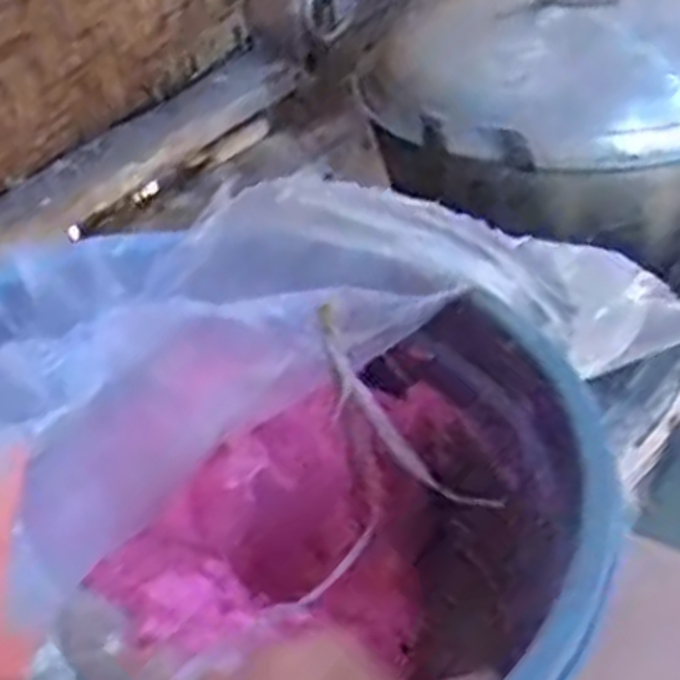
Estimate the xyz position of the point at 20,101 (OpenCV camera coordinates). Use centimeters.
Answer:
(-35.0, -26.2, 118.2)

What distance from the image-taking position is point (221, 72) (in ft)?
4.520

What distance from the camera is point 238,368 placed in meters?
0.561

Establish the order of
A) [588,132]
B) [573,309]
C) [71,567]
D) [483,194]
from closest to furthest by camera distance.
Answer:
[71,567], [573,309], [588,132], [483,194]

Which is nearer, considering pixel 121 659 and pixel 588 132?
pixel 121 659

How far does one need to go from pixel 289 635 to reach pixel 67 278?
240 millimetres

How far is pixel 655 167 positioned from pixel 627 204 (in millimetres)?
54

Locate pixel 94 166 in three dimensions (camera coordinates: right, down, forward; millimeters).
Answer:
(-289, -204, 1267)

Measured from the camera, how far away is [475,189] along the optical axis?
1.092 meters

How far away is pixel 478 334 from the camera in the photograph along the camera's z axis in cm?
57.1

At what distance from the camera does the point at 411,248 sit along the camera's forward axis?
22.84 inches

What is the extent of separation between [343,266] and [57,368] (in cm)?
16.4

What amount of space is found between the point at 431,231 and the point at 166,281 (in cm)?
14.5

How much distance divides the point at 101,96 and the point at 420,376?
776 mm

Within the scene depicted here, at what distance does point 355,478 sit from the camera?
1.955 feet

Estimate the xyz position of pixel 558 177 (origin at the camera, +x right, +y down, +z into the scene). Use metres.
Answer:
(0.203, -0.150, 1.003)

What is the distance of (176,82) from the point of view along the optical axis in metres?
1.350

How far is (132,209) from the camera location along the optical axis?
4.288 feet

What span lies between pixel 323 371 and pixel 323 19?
3.137 feet

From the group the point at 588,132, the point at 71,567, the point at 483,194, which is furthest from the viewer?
the point at 483,194

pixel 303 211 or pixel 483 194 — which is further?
pixel 483 194

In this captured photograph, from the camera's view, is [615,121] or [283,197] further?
[615,121]

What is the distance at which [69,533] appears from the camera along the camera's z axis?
52.1cm
